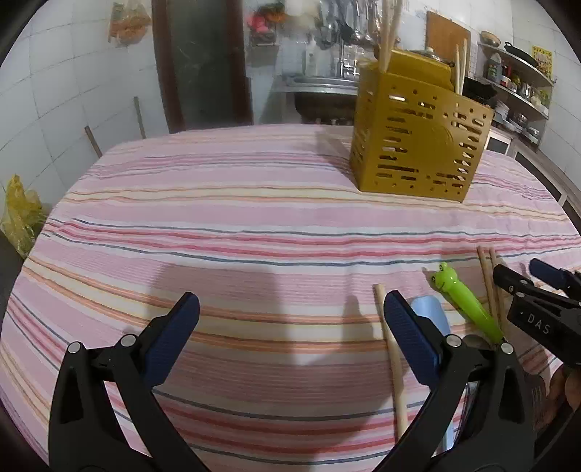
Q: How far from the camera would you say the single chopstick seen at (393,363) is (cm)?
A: 10.8 centimetres.
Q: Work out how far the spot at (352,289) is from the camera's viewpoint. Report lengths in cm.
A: 14.9 centimetres.
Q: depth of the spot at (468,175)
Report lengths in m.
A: 0.203 metres.
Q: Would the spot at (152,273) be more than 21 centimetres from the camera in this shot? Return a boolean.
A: False
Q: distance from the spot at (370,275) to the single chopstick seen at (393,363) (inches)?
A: 2.6 inches.
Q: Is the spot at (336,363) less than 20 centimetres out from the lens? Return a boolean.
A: True
